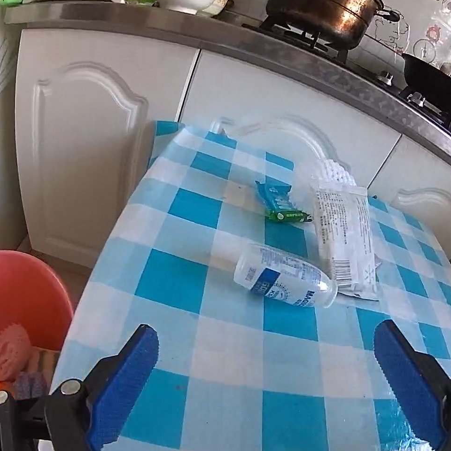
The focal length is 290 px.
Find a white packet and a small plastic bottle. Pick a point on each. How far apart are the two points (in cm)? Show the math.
White packet: pixel (344, 240), depth ≈ 31.5 cm
Small plastic bottle: pixel (286, 275), depth ≈ 24.7 cm
Difference across the image ≈ 7.7 cm
Depth difference = 31.5 - 24.7 = 6.8 cm
Distance = sqrt(difference across the image^2 + depth difference^2) = sqrt(7.7^2 + 6.8^2) = 10.3 cm
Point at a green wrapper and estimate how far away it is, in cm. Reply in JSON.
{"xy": [281, 206], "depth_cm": 37.4}
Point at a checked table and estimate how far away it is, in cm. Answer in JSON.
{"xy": [223, 410], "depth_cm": 17.8}
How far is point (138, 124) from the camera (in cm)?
46.7
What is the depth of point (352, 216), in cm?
32.8
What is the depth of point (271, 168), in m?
0.476
